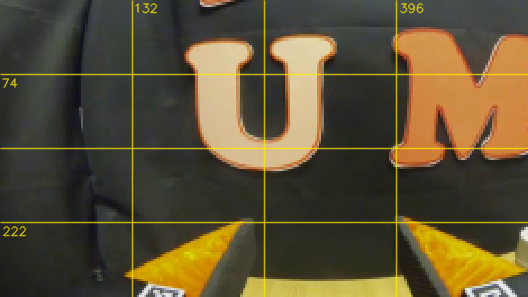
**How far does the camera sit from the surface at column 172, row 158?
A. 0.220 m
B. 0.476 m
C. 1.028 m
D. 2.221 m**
B

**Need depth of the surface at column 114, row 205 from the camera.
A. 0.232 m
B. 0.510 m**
B

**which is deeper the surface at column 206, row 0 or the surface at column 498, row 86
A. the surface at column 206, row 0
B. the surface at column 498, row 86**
A

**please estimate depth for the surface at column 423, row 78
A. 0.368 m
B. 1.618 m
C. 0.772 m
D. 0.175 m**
A

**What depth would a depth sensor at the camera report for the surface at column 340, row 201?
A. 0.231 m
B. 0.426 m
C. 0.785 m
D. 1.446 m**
B

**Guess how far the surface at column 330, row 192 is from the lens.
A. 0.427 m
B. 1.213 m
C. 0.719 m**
A

